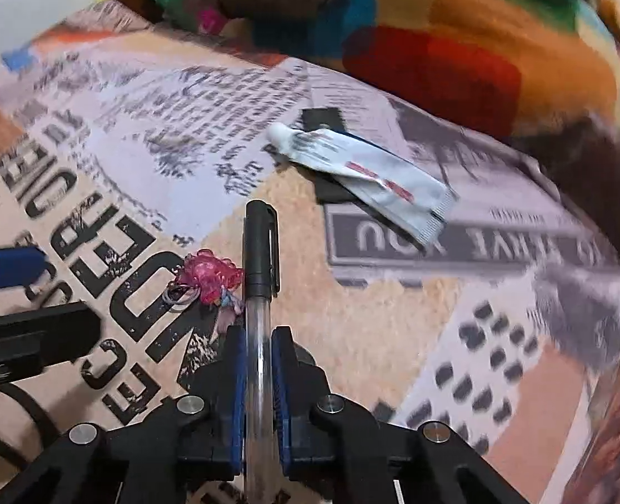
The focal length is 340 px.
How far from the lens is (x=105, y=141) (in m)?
0.192

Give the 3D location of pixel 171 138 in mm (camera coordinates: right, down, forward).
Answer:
(-83, -71, 190)

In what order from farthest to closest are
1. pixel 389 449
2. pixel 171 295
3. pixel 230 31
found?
pixel 230 31 → pixel 171 295 → pixel 389 449

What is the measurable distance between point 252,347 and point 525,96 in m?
0.275

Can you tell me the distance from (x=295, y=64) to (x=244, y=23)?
7.70 inches

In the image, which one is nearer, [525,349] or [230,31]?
[525,349]

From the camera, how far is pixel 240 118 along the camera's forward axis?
20.0 cm

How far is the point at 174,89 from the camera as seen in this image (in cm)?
22.3

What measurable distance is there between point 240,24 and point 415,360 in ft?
1.407

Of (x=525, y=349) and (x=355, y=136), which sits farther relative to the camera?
(x=355, y=136)

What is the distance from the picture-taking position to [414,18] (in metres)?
0.250

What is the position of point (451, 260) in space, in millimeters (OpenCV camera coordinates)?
(66, 4, 150)

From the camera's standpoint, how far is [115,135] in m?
0.194

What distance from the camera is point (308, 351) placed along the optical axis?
0.409 ft

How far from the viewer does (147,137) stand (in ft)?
0.628

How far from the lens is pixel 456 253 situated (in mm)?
152

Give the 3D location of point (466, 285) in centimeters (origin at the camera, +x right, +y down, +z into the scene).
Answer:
(7.2, 1.5, 14.3)

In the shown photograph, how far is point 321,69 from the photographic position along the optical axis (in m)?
0.235

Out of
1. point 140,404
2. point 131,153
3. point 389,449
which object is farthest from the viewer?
point 131,153

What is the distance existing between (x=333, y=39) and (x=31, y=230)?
12.27 inches

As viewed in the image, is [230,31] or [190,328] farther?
[230,31]

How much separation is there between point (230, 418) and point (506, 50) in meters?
0.321

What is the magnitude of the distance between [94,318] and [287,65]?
230mm
